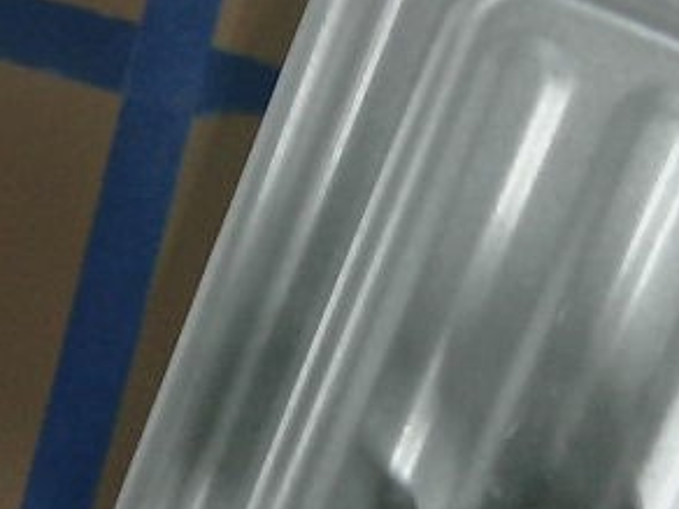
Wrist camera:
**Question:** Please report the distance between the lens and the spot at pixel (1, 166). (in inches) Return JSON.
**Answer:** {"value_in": 6.1}

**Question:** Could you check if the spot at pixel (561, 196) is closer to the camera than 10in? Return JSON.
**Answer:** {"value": true}

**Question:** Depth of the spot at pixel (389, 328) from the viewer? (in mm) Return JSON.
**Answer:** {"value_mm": 154}

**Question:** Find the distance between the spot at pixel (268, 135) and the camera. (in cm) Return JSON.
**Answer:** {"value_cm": 13.7}

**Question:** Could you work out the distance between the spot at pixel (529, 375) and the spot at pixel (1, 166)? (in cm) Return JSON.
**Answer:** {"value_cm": 7.9}

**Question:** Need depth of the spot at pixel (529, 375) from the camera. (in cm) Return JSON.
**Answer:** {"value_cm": 15.3}

